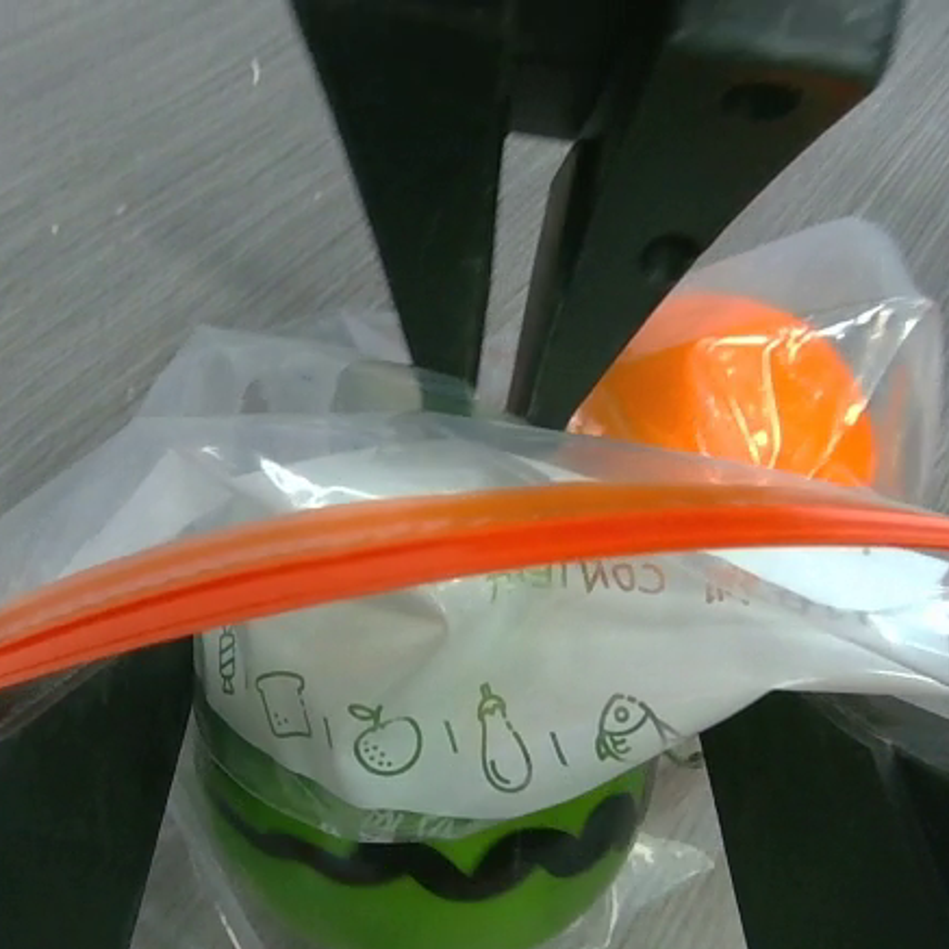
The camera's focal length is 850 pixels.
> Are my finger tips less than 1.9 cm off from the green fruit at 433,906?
no
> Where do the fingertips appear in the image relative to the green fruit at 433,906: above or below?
above
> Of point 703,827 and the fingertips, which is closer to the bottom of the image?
point 703,827
